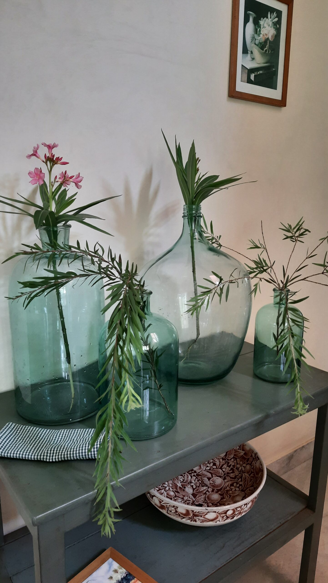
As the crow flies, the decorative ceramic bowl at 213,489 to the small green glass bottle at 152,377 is 1.7 feet.
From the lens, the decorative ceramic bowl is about 4.5 feet away.
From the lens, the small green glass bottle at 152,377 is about 3.3 feet away.
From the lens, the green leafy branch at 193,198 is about 3.8 feet away.
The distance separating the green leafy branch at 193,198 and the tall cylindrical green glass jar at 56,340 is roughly 1.4 feet.
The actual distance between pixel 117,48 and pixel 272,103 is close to 1.7 feet.
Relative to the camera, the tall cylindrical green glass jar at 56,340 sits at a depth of 3.5 feet.
